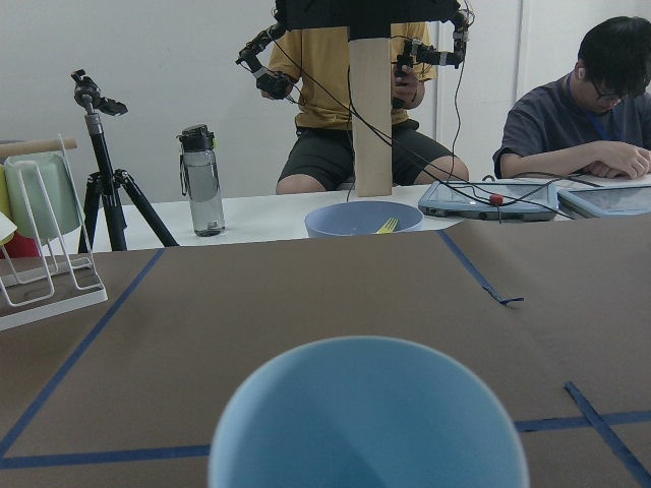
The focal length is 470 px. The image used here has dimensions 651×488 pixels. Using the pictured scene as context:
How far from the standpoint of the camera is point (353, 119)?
1.21 metres

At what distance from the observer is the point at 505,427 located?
185 millimetres

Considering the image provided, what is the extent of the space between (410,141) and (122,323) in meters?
1.24

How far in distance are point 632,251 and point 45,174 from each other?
676 millimetres

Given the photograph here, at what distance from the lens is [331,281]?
544mm

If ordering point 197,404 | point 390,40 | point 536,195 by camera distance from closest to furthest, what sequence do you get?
point 197,404 → point 536,195 → point 390,40

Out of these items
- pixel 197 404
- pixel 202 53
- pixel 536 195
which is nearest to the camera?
pixel 197 404

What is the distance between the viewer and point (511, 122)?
1488mm

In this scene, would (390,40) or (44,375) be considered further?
(390,40)

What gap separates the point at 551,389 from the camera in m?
0.35

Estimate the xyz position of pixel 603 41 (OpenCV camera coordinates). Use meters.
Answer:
(0.734, -0.544, 1.244)

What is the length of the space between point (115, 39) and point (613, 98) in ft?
6.85

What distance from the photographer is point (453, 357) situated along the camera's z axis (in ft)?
1.29

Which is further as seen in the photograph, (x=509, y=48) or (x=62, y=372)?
(x=509, y=48)

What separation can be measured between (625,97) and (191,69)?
184.2cm

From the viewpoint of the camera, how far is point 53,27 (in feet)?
7.14

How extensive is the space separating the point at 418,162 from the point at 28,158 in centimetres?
115.4

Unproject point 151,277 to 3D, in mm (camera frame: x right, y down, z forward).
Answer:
(-216, 38, 584)

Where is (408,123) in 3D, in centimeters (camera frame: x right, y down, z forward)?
(29.2, -43.7, 167.9)

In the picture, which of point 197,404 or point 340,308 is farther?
point 340,308

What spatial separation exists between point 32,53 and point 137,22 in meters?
0.52

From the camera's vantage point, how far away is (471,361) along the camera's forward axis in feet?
1.26

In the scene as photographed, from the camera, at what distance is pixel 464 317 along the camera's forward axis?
451mm
